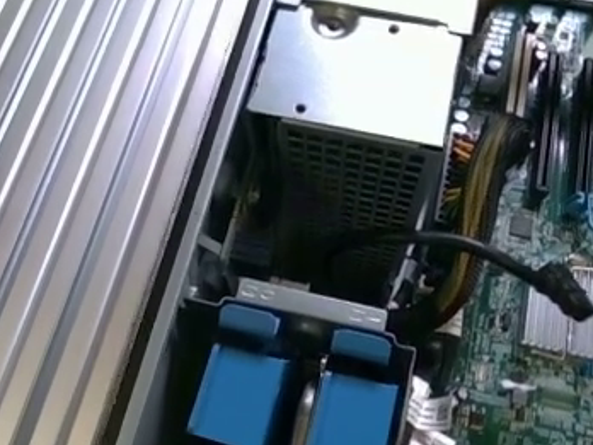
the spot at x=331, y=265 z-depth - 30 centimeters
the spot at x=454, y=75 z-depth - 22 centimeters
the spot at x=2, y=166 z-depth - 40 centimeters
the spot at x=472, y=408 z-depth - 32 centimeters
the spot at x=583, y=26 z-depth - 41 centimeters
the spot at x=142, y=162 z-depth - 40 centimeters
